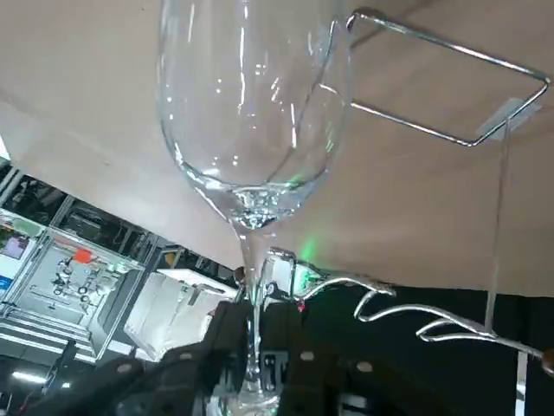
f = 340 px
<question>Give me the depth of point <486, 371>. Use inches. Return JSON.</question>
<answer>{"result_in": 46.6}</answer>
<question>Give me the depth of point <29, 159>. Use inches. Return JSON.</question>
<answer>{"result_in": 45.9}</answer>
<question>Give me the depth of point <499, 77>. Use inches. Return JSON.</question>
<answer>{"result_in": 12.7}</answer>
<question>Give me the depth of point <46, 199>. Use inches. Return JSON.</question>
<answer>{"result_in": 163.0}</answer>
